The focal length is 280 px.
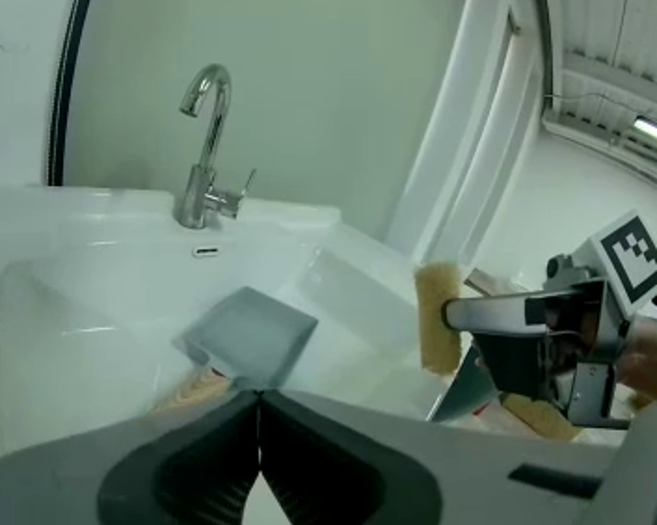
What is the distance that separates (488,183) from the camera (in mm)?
2295

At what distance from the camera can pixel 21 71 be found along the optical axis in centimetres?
18.1

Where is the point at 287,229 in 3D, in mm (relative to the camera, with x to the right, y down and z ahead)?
(-94, -76, 650)

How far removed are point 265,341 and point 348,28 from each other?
94.6 centimetres

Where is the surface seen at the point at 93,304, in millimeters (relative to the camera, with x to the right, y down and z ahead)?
(-325, 63, 305)

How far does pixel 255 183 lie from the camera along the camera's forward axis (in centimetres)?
77.5

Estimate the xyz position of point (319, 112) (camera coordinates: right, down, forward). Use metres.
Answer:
(-0.013, -0.474, 0.837)

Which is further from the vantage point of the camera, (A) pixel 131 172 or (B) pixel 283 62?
(B) pixel 283 62

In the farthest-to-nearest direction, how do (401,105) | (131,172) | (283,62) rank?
(401,105), (283,62), (131,172)

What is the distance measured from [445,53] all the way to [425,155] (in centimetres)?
55.5

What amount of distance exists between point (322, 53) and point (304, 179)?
402 mm

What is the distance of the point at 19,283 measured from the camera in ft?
0.658

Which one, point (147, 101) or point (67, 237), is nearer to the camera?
point (67, 237)

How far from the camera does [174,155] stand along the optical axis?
1.797ft

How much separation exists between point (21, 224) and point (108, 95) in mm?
316

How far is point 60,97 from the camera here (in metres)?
0.311

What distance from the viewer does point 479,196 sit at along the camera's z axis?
2343 mm

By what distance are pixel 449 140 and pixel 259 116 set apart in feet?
3.777

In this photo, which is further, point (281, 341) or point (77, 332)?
point (281, 341)

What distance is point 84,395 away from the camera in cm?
23.7

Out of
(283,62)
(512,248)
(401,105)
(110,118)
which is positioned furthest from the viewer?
(512,248)

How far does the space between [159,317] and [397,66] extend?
48.29 inches

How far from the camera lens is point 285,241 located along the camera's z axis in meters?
0.589
